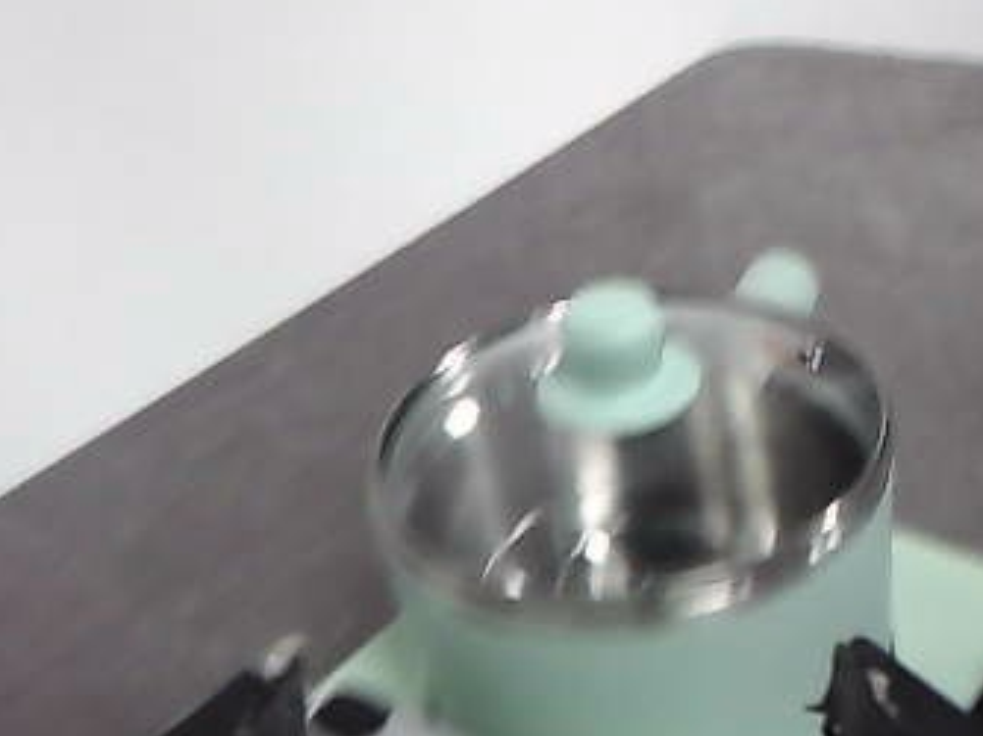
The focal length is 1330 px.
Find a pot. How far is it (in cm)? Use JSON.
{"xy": [628, 613], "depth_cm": 34.6}
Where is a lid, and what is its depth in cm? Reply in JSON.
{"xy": [563, 416], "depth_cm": 39.7}
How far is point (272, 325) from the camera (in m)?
0.817
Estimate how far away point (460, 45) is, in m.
0.883
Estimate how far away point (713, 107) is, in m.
0.996
